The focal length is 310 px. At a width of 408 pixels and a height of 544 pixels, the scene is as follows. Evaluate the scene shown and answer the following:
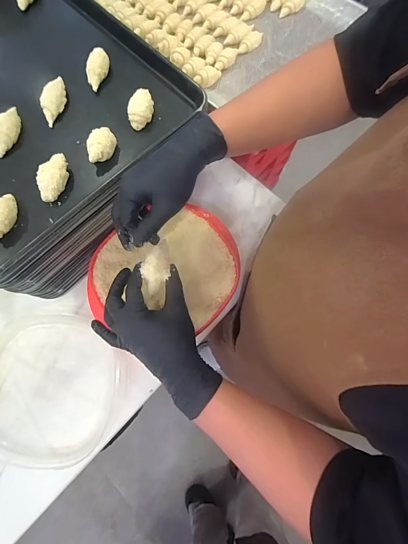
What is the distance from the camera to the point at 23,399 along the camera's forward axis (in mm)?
518

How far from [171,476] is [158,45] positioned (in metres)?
1.51

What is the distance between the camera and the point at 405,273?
0.18 metres

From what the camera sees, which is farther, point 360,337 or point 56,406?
point 56,406

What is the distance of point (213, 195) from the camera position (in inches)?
23.25

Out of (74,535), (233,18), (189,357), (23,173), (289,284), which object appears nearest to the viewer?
(289,284)

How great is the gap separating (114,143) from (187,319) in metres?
0.26

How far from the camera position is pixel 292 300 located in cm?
30.6

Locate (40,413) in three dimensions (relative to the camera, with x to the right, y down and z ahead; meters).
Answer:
(-0.265, 0.219, 0.513)

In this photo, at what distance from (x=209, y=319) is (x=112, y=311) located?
0.491ft

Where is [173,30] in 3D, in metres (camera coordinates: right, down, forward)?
(-0.067, -0.532, 0.599)

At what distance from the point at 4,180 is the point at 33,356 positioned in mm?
298

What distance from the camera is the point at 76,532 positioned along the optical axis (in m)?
1.28

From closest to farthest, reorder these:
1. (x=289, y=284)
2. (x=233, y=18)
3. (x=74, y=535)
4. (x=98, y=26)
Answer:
(x=289, y=284)
(x=98, y=26)
(x=233, y=18)
(x=74, y=535)

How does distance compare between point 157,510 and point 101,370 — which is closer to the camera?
point 101,370

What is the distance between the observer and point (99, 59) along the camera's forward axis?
422 mm

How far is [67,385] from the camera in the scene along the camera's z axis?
0.52 m

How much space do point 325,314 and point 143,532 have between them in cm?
148.2

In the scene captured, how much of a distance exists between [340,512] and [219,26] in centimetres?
79.7

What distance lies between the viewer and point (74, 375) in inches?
20.73

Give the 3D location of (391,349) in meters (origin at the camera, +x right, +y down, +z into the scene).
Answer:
(0.106, 0.041, 0.187)

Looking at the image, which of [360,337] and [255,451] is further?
[255,451]

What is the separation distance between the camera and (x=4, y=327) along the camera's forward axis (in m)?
0.53
